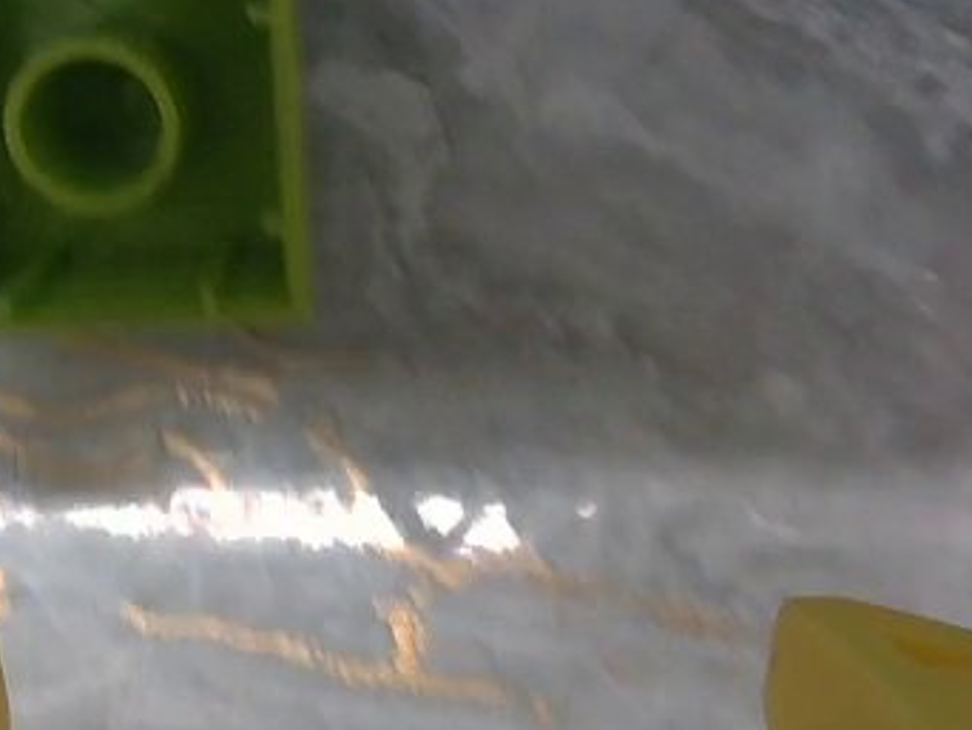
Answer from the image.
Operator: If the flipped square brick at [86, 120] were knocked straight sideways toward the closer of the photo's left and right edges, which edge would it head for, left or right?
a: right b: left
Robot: b
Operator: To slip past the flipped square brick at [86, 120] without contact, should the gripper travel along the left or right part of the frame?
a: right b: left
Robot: a
